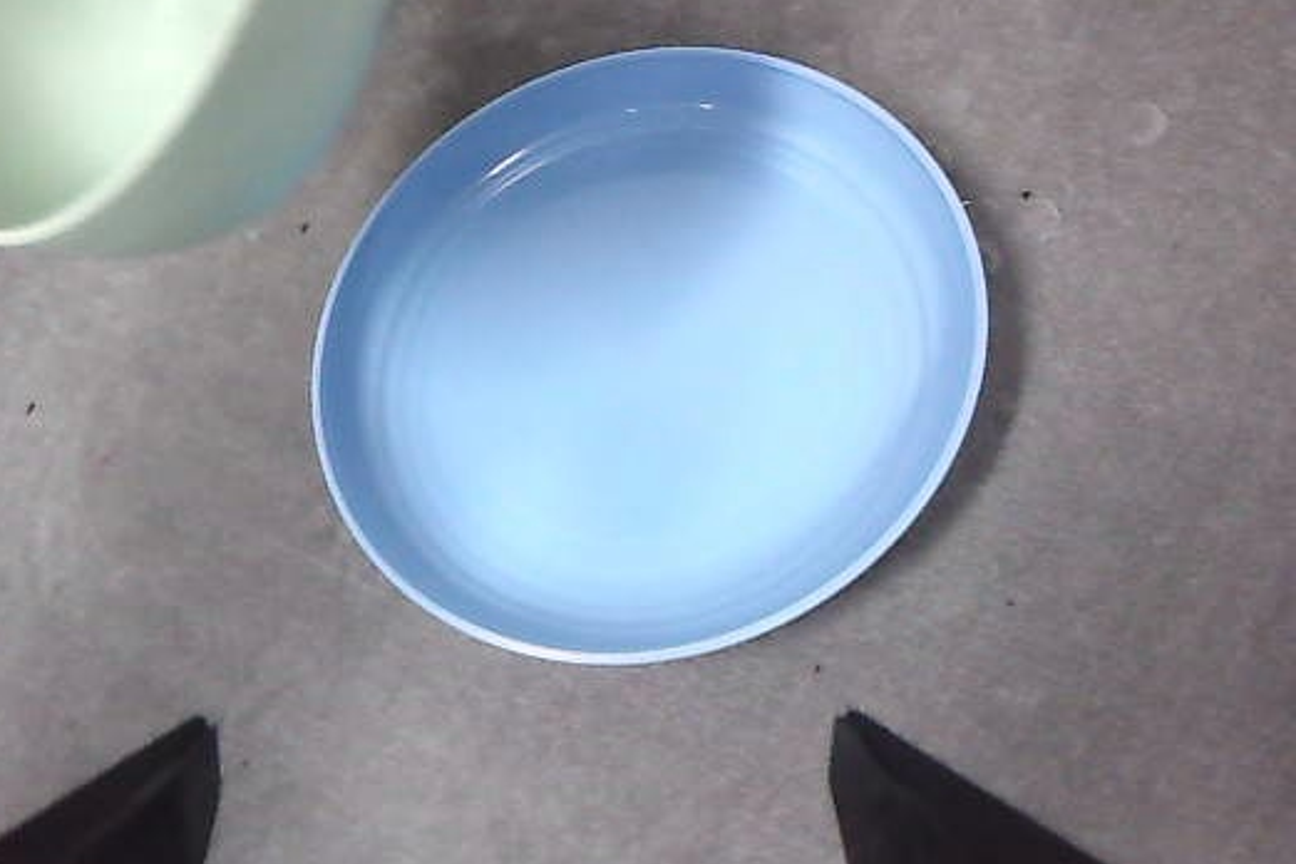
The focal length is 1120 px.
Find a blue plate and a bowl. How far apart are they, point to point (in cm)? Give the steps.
Blue plate: at (654, 348), depth: about 35.1 cm
Bowl: at (130, 63), depth: about 33.1 cm
Offset across the image: about 17.7 cm
Depth offset = 35.1 - 33.1 = 2.0 cm
Distance = sqrt(offset across the image^2 + depth offset^2) = sqrt(17.7^2 + 2.0^2) = 17.8 cm
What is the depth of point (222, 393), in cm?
39.7
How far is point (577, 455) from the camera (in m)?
0.34
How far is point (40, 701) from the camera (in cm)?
37.2
